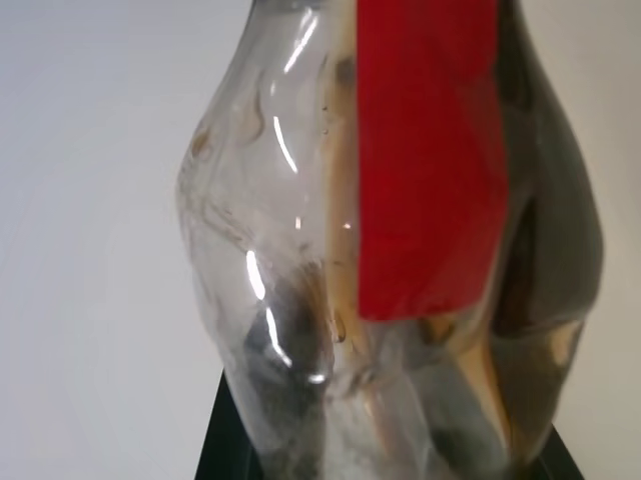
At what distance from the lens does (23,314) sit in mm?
369

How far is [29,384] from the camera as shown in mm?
363

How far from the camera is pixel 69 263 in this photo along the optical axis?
368 millimetres

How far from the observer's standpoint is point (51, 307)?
14.44 inches

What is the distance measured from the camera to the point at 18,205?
0.378 m

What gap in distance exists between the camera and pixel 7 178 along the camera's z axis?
382 millimetres

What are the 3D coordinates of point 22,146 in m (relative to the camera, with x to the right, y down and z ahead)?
(-0.294, -0.096, 0.382)

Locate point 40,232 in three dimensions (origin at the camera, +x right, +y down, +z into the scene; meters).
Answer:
(-0.270, -0.010, 0.374)

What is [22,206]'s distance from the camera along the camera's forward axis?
378 millimetres

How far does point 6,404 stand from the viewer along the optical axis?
0.364m

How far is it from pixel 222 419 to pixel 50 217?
394mm

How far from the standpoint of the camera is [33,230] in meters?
0.375

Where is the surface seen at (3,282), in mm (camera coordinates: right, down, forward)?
(-307, 38, 374)

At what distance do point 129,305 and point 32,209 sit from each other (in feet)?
0.459
